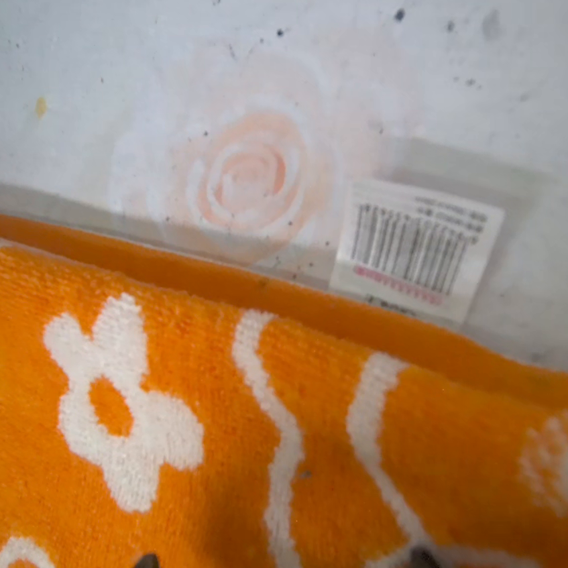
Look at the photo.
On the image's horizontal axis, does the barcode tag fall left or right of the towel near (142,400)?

right

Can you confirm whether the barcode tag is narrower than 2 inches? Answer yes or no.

yes

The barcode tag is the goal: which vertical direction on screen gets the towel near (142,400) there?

up

